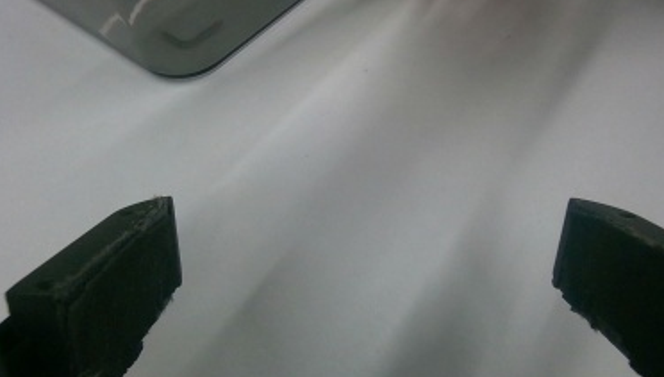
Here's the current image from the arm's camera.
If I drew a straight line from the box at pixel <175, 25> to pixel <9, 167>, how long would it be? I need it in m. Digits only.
0.092
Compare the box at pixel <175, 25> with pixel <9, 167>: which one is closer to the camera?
pixel <9, 167>
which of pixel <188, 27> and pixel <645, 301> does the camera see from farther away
pixel <188, 27>
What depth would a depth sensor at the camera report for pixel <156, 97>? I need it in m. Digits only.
0.162
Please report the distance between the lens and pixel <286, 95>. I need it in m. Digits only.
0.163
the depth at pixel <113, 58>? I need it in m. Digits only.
0.174
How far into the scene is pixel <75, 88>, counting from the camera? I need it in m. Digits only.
0.165
